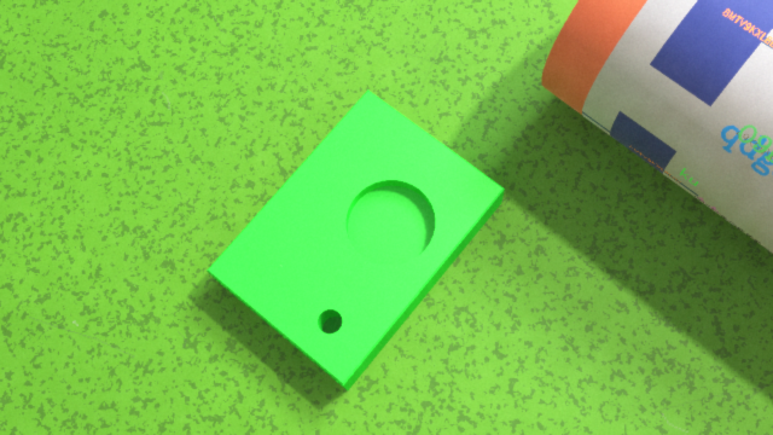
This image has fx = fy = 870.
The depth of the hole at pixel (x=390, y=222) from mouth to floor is 5 mm.
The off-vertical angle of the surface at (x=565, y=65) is 16°.
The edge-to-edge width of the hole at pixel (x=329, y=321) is 7 mm.
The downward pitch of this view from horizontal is 72°.
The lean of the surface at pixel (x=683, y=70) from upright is 48°.
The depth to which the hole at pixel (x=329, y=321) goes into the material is 11 mm.
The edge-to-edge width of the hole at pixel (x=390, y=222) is 27 mm.
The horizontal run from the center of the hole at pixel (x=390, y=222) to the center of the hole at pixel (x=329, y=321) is 35 mm.
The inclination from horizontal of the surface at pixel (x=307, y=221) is 0°.
